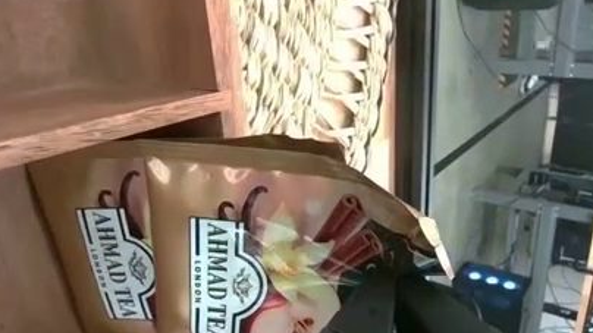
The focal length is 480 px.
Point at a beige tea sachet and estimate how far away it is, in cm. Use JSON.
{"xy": [260, 276], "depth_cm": 11.0}
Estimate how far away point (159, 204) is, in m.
0.107
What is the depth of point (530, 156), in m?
4.089
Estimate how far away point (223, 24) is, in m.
0.102
